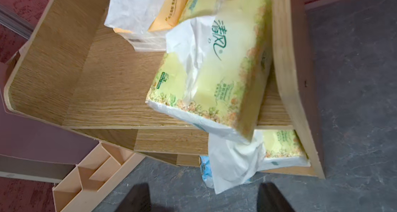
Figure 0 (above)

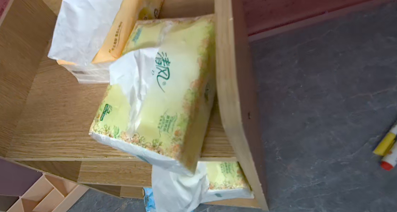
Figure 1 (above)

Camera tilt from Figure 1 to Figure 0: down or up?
down
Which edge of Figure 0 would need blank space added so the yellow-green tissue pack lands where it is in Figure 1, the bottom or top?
top
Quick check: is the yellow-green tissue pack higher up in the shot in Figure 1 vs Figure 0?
no
